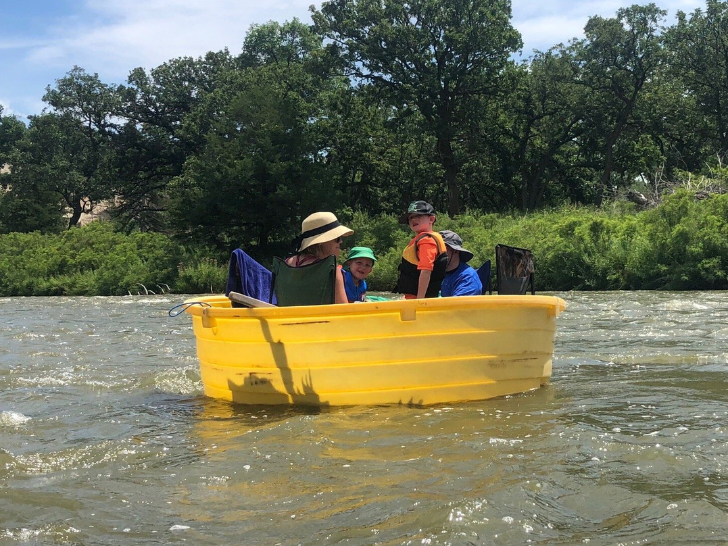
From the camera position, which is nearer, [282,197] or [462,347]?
[462,347]

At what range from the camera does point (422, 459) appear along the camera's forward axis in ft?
11.1

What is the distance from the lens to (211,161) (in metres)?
29.4

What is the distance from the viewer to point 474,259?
2183 cm

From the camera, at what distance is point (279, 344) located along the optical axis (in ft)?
15.0

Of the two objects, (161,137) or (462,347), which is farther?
(161,137)

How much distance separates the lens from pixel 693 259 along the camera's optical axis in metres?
16.5

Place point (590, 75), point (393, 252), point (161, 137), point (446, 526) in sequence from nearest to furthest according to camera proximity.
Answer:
point (446, 526) < point (393, 252) < point (590, 75) < point (161, 137)

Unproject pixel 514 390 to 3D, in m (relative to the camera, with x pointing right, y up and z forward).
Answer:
(0.95, -0.74, 4.86)

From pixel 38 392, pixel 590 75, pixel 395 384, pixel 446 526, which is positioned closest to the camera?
pixel 446 526

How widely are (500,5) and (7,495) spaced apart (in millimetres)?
31455

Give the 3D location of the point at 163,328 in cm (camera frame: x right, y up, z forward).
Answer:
(-294, -81, 1132)

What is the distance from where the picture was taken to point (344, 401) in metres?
4.61

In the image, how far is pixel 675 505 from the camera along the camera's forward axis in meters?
2.68

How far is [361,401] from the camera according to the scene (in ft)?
15.1

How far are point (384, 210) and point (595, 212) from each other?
13.8 m

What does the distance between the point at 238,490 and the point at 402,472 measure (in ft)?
2.22

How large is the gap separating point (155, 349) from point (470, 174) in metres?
30.2

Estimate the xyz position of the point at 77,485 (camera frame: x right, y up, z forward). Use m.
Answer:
(-1.21, -0.90, 3.26)

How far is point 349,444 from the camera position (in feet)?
12.4

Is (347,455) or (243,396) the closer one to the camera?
(347,455)

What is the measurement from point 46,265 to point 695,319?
82.2 feet

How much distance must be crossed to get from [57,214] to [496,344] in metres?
41.5
